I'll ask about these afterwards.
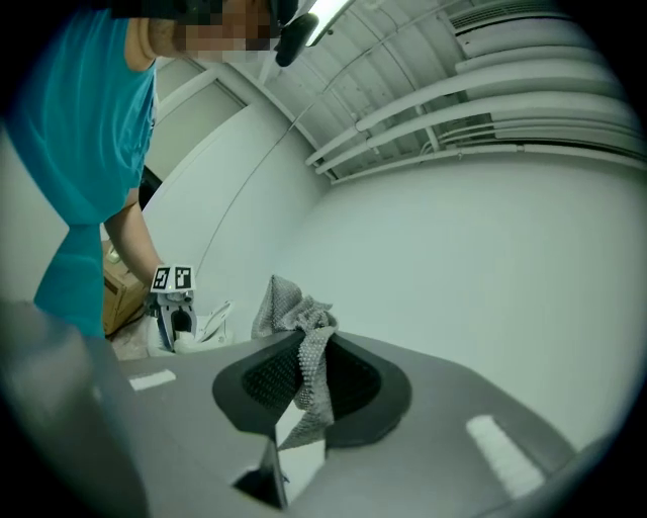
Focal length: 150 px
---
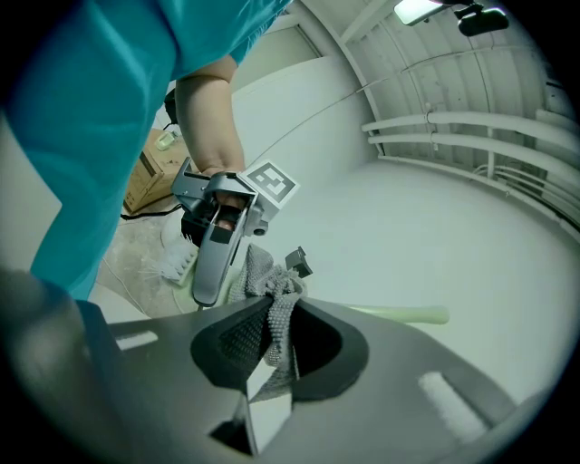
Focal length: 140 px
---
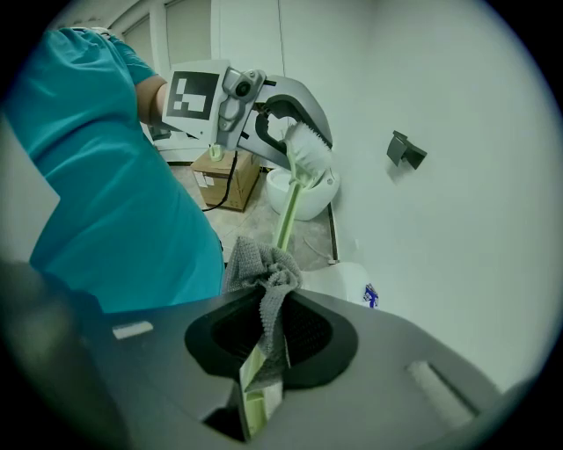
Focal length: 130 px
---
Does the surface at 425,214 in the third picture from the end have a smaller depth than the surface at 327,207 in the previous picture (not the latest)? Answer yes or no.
yes
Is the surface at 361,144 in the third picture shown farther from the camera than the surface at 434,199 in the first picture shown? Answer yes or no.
yes
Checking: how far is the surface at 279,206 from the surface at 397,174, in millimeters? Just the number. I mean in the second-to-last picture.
1581
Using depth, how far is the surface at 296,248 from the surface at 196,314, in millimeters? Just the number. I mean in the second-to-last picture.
999
